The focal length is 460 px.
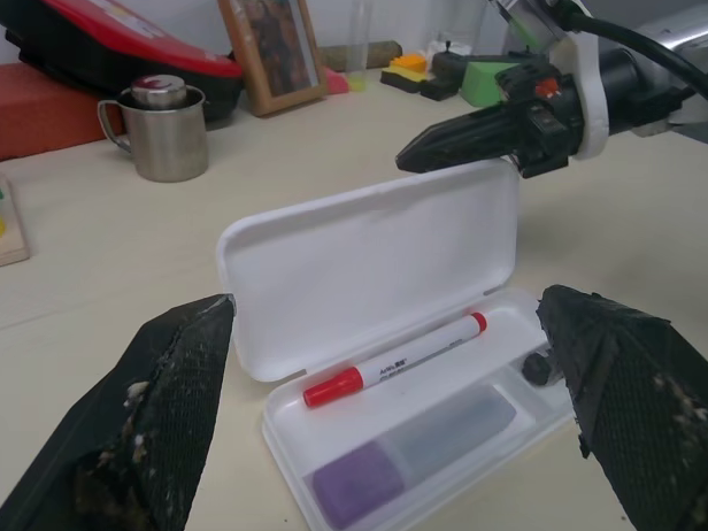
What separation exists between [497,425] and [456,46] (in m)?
0.707

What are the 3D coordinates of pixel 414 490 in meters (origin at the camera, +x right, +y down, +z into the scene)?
(0.030, 0.112, 0.224)

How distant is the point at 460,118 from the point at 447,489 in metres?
0.208

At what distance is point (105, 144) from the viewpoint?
0.492 meters

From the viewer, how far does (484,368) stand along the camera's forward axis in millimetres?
285

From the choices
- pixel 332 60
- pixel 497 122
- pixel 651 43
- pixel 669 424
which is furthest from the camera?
pixel 332 60

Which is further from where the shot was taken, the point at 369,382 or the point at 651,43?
the point at 369,382

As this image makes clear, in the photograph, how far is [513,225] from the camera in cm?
30.8

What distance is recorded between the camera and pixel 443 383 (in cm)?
27.3

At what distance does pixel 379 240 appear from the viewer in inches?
10.26

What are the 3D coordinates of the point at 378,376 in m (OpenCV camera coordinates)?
(0.015, 0.066, 0.269)

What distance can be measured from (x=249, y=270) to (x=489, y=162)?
0.515 ft

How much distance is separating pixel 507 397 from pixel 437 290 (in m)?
0.080

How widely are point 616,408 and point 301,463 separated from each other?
18.7cm

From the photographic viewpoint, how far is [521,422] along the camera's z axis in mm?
257

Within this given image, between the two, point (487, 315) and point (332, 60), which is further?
point (332, 60)

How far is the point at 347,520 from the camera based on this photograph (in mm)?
210

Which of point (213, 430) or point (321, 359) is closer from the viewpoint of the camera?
point (213, 430)

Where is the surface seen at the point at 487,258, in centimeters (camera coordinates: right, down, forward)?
(9.3, -0.5, 31.5)

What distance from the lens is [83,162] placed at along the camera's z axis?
459mm

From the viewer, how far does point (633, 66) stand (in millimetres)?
241

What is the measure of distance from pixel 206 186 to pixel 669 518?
44.0cm

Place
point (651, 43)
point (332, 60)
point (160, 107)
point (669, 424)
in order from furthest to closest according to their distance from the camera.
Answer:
1. point (332, 60)
2. point (160, 107)
3. point (651, 43)
4. point (669, 424)
